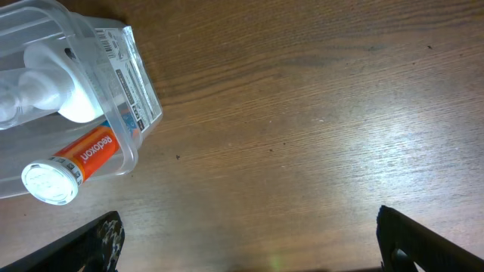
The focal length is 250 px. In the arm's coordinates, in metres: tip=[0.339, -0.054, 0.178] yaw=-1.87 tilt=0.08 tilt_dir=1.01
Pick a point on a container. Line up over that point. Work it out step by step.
Container: pixel (76, 85)
Going straight down, the gripper lands at: (254, 98)
Gap right in the picture ≈ -0.122 m
Gap up in the picture ≈ 0.033 m
Picture right, in the arm's axes = (cos(yaw), sin(yaw)) = (cos(-1.87), sin(-1.87)) = (-0.295, -0.956)
Picture up, in the arm's axes = (-sin(yaw), cos(yaw)) = (0.956, -0.295)
Move = gap right · picture right + gap up · picture up = -0.122 · (-0.295, -0.956) + 0.033 · (0.956, -0.295) = (0.068, 0.107) m
Goal = tip + move = (0.339, -0.054) + (0.068, 0.107) = (0.407, 0.053) m
Length of the move = √(0.068² + 0.107²) = 0.127 m
Lined up before moving (within 0.02 m)? 0.127 ≥ 0.02, so no
